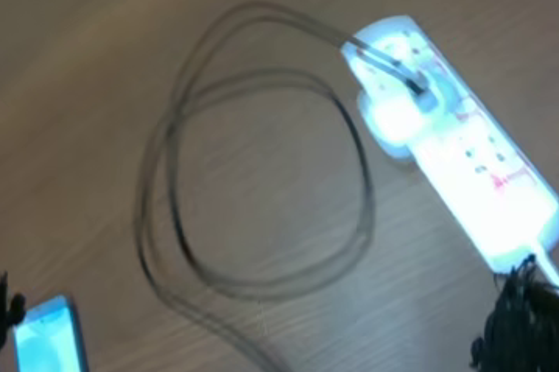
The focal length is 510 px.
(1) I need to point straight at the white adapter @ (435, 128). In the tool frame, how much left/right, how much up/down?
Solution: The alignment correction needed for the white adapter @ (435, 128) in the gripper's own frame is 131mm to the right and 89mm down.
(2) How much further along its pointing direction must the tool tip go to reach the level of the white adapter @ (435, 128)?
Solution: The axial distance from the jaws to the white adapter @ (435, 128) is 259mm.
